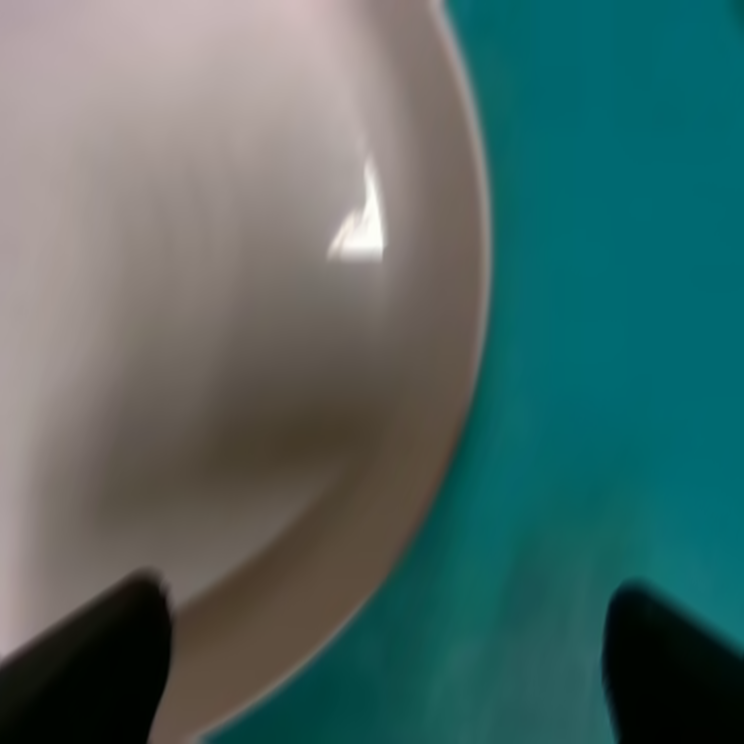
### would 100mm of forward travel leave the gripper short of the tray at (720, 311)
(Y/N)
N

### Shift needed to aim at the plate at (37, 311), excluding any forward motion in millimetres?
The offset is 64mm to the left and 29mm up.

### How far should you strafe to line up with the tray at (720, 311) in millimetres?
67mm to the right to line up with the tray at (720, 311).

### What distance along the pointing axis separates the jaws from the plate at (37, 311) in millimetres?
44mm.

